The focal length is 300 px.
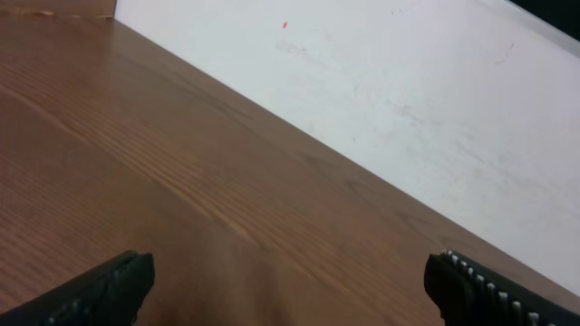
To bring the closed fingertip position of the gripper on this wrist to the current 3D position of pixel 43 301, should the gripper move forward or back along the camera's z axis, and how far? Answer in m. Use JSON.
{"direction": "back", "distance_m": 0.035}

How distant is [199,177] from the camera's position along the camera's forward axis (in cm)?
37.1

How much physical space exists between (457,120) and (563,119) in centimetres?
16.7

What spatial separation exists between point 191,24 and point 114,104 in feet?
0.951

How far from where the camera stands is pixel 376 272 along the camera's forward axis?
0.386 meters

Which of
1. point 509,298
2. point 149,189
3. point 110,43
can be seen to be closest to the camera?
point 509,298

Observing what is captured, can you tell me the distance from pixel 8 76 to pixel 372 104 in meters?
0.550

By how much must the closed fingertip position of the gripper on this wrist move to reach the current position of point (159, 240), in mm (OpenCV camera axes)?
(-125, 39, 182)

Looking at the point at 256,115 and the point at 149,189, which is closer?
the point at 149,189

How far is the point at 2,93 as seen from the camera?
0.330m

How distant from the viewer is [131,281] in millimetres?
85

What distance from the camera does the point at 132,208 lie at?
290 mm

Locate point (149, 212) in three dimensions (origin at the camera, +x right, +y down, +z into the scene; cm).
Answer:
(-14.4, 4.9, 29.7)

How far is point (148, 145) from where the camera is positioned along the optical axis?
37.4cm

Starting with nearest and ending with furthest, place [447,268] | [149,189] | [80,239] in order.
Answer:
[447,268] → [80,239] → [149,189]

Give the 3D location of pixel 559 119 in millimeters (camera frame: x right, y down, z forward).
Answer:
(466, -78, 508)

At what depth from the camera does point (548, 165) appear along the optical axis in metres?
0.542

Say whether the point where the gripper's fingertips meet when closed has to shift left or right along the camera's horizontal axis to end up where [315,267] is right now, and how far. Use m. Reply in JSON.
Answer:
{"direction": "right", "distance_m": 0.028}

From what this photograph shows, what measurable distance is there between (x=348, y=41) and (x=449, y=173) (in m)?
0.332

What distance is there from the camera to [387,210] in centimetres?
53.4

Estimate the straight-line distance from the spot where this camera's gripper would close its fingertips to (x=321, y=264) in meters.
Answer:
0.271

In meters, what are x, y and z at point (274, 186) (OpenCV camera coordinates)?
(-0.026, 0.033, 0.431)

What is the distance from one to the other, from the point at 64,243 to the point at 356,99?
50.4 centimetres

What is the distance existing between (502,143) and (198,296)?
0.579 metres

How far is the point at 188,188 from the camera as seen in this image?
347 millimetres

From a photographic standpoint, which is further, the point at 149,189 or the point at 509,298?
the point at 149,189
